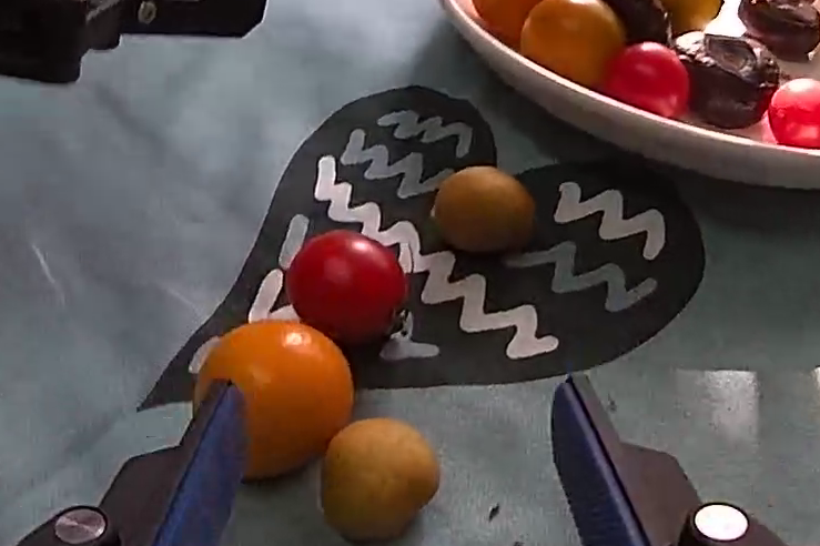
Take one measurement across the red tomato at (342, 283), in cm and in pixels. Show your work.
Actual size: about 3.1 cm
Endpoints: (293, 259), (399, 312)
Size in pixels = sqrt((399 - 293)^2 + (312 - 259)^2) = 119 px
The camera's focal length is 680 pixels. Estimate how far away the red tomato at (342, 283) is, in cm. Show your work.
Depth = focal length * actual size / size in pixels = 680 * 3.1 / 119 = 17.7 cm
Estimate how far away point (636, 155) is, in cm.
23.3
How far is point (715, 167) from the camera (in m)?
0.196
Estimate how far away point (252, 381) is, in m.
0.145
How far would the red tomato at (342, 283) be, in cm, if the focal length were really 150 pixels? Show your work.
Depth = focal length * actual size / size in pixels = 150 * 3.1 / 119 = 3.9 cm
